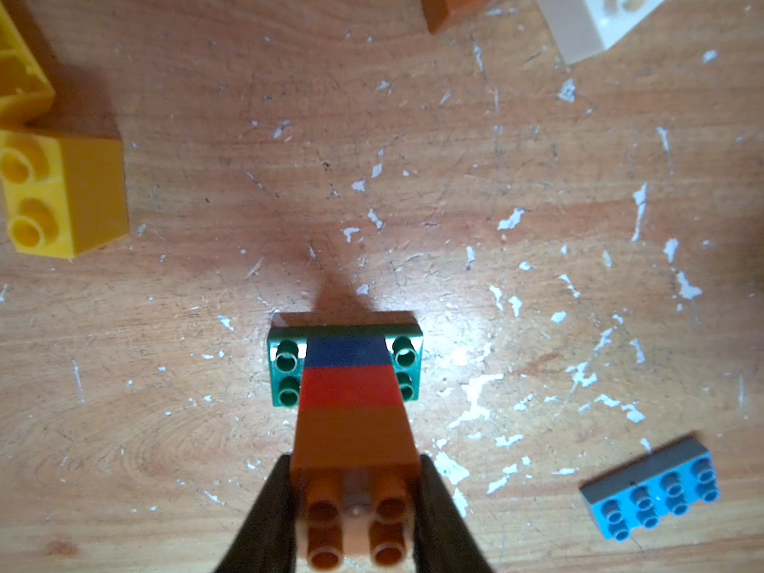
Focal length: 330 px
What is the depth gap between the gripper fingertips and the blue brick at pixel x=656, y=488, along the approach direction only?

4.7 centimeters more.

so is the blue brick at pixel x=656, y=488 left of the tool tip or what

no

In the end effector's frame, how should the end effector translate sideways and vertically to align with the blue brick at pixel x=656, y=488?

The gripper should go 16.2 centimeters to the right and 8.1 centimeters down.

